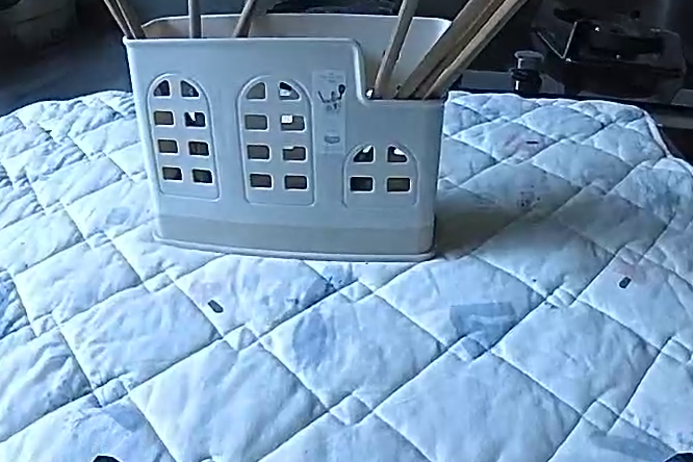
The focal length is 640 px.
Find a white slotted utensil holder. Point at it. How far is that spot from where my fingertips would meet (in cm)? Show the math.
Where the fingertips would meet: pixel (393, 460), depth ~ 12.9 cm
White slotted utensil holder: pixel (266, 145), depth ~ 37.0 cm
Ahead = object depth - fingertip depth = 37.0 - 12.9 = 24.1 cm
Right of the fingertips ~ -7.3 cm
Down from the fingertips ~ -11.8 cm
Straight-line distance = sqrt(ahead**2 + right**2 + down**2) = sqrt(24.1**2 + (-7.3)**2 + (-11.8)**2) = 27.8 cm
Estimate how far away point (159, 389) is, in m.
0.309
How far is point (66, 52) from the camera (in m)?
0.948
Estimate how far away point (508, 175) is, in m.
0.514
